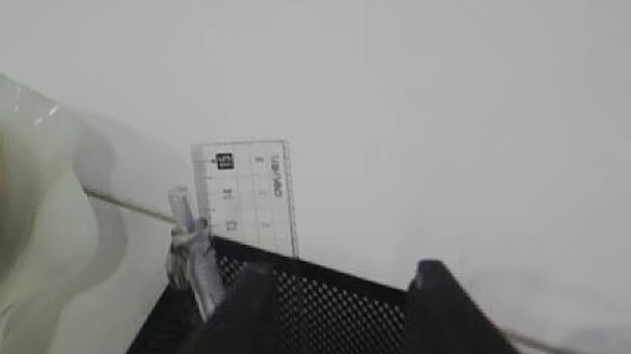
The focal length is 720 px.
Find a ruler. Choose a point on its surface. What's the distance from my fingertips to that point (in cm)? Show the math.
Where the fingertips would meet: pixel (339, 282), depth ≈ 12.1 cm
Ruler: pixel (243, 177), depth ≈ 21.0 cm
Forward = object depth - fingertip depth = 21.0 - 12.1 = 8.9 cm
Right of the fingertips ≈ -2.9 cm
Down from the fingertips ≈ -1.2 cm
Straight-line distance = sqrt(forward^2 + right^2 + down^2) = sqrt(8.9^2 + (-2.9)^2 + (-1.2)^2) = 9.4 cm
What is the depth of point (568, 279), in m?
0.34
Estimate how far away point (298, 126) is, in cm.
41.2
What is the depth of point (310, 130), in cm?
40.9
